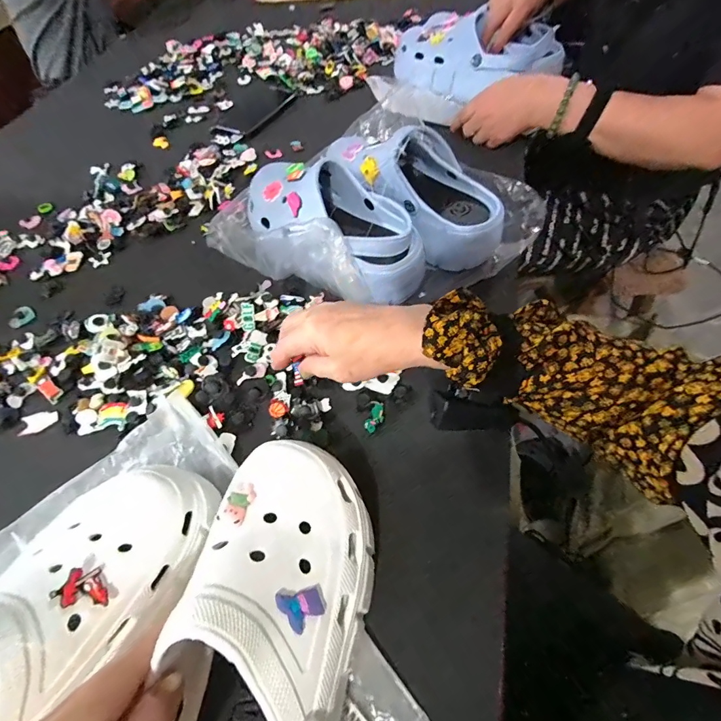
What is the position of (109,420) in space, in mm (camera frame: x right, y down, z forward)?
(-249, 60, 385)

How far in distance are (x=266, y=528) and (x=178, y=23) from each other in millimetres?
1406

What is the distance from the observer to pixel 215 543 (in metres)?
0.234

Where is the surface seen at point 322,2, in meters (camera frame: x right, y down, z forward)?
(-0.100, -0.940, 1.020)

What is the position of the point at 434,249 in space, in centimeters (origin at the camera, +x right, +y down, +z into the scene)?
(8.8, -13.2, 46.2)

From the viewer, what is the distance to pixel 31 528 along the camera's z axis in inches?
13.04

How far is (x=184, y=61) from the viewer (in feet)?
2.814

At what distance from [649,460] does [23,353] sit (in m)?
0.599

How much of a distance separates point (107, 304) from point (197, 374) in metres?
0.179

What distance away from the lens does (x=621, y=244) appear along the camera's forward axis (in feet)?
2.608

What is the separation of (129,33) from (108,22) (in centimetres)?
5.0

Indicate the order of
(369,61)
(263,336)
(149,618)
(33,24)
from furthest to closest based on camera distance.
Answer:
(33,24), (369,61), (263,336), (149,618)

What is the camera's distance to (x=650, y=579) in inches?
25.18

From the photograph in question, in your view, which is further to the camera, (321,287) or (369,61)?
(369,61)

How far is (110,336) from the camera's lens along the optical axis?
0.429 metres

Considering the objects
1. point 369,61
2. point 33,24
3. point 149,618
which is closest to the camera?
point 149,618

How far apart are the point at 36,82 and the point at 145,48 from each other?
0.982 feet

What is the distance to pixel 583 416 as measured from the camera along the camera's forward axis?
287mm

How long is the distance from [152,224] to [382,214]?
0.339m

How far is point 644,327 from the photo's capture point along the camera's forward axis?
35.33 inches

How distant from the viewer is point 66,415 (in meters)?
0.395

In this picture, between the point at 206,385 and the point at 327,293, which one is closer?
the point at 206,385

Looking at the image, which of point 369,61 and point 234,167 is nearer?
point 234,167
